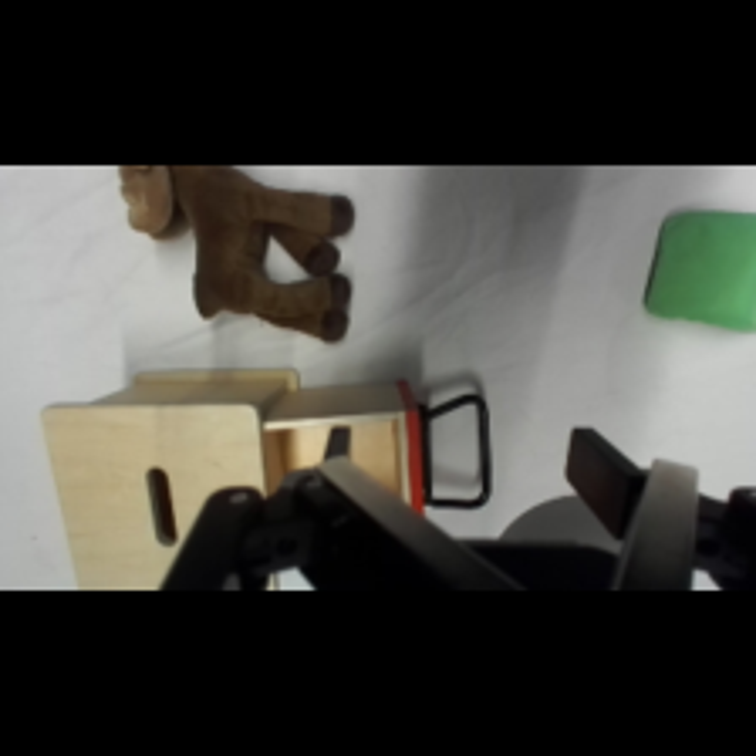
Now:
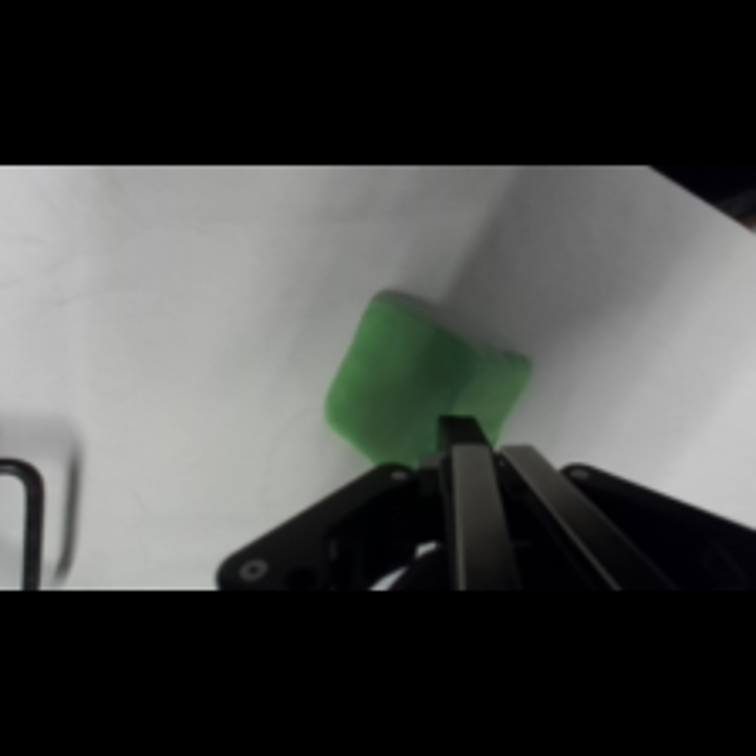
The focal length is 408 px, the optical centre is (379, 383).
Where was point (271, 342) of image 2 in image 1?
[593, 278]
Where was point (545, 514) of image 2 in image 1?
on the gripper
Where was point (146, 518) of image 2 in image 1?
[529, 426]
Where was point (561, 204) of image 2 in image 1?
out of view
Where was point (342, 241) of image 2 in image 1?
[628, 194]
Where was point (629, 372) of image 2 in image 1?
out of view
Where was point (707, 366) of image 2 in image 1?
out of view
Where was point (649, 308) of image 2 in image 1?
out of view
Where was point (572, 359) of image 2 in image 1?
out of view
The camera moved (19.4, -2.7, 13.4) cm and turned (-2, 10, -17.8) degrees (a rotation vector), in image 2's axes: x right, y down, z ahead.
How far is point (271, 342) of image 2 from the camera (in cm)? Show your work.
Same point in image 1: (593, 278)
Lens distortion: small
Corrected for the turn = (593, 278) rotated by (2, -10, 17.8) degrees = (533, 327)
Parallax in x = 533 − 271 = 262 px
Pixels from centre = 533 − 379 = 154 px
Depth = (focal length × move right − pixels from centre × move ahead) ÷ parallax = (408 × 19.4 − 154 × 13.4) ÷ 262 = (7915.2 − 2063.6) ÷ 262 = 5851.6 ÷ 262 = 22.3 cm
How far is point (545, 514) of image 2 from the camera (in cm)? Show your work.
Same point in image 1: it moves with the camera, so can't triangulate
Estimated depth ≈ 9.0 cm
